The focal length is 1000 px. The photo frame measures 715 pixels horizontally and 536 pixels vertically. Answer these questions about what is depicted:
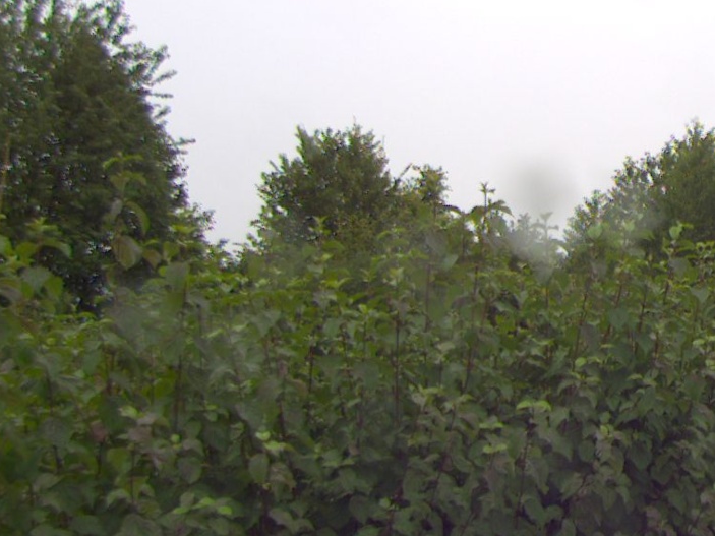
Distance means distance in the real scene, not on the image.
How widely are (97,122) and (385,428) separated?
25790 mm

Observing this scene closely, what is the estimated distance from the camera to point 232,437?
2.61m

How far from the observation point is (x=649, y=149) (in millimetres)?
37629

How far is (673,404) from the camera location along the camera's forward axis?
2.91m

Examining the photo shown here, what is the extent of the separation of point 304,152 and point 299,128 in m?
0.94

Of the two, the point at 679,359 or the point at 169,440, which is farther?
the point at 679,359

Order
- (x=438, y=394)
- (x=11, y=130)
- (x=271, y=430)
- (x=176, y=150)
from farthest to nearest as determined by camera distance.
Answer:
(x=176, y=150), (x=11, y=130), (x=438, y=394), (x=271, y=430)

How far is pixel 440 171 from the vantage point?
33.6 meters

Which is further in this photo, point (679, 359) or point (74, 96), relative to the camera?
point (74, 96)

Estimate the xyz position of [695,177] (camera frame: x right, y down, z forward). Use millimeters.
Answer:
(9947, -2658, 28679)

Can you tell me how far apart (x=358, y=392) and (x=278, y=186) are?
102 ft

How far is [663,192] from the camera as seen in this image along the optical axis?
2935 centimetres

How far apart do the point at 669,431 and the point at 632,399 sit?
0.27 m

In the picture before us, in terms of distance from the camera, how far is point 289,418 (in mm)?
2774

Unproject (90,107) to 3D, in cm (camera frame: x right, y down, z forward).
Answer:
(-650, -381, 2763)

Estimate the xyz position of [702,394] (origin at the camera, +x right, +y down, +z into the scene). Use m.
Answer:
(1.02, 0.36, 2.84)

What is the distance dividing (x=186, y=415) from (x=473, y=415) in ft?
2.70

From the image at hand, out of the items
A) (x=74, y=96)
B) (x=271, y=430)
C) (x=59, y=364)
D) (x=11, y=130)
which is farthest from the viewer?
(x=74, y=96)

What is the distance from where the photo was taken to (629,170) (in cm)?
3751

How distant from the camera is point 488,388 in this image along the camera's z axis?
2.73 meters

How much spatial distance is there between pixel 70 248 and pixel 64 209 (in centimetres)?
106

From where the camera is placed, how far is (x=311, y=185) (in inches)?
1291

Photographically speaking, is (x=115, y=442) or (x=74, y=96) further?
(x=74, y=96)
